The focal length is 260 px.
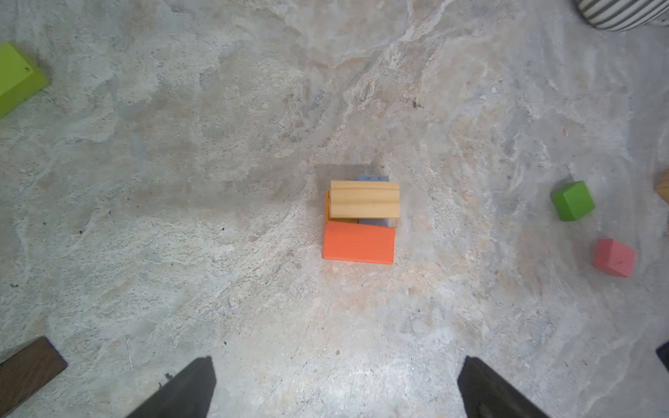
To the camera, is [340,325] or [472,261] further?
[472,261]

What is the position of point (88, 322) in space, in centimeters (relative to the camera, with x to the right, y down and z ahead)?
(-19.9, 8.6, 21.2)

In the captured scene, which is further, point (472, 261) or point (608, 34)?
point (608, 34)

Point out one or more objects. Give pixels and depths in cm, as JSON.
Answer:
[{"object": "orange-red block", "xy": [358, 241], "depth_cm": 21.9}, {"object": "tan block", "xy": [365, 199], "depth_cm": 22.4}]

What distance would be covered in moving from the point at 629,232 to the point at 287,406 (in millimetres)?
407

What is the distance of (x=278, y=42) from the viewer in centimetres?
25.8

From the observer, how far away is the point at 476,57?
0.288 m

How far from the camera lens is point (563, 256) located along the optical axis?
0.918 feet

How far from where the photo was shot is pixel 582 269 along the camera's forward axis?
282 millimetres

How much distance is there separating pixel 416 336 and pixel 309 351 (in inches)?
4.06

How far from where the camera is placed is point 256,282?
23.3 centimetres

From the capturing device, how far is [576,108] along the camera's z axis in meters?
0.300

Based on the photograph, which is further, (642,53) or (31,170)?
(642,53)

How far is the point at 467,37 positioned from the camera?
0.946 ft

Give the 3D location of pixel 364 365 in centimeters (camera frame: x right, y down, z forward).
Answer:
(2.8, 13.6, 23.9)

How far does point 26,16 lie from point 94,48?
0.181 ft

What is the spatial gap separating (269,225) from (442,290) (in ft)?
0.583

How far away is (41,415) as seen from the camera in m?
0.201
